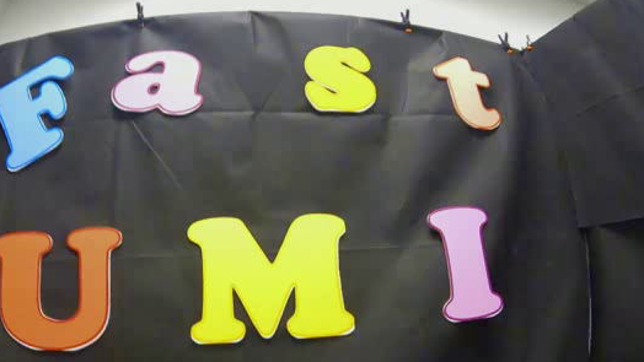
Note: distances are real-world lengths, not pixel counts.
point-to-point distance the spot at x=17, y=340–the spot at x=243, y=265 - 518 millimetres
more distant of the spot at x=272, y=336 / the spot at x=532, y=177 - the spot at x=532, y=177
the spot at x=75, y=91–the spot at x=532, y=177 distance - 1137 millimetres
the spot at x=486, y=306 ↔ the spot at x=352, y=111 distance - 601 millimetres
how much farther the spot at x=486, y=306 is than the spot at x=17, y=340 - 248 millimetres
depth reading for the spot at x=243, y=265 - 755 millimetres
